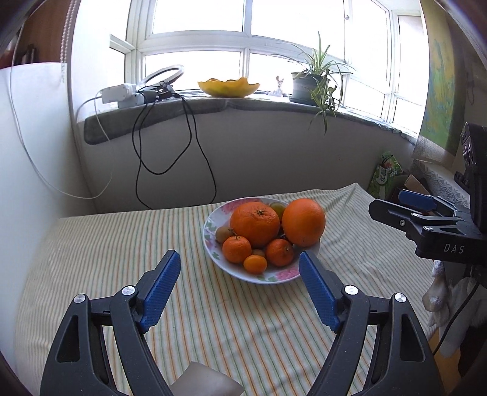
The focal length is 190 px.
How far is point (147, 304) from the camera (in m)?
0.065
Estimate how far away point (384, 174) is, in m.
0.672
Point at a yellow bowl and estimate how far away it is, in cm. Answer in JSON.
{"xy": [228, 87], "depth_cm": 43.9}
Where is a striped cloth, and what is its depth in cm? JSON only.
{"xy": [122, 244], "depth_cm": 26.8}
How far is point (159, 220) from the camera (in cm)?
32.4
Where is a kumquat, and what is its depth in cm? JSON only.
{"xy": [255, 263], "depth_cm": 21.8}
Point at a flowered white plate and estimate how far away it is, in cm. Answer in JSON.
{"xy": [213, 256], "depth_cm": 23.1}
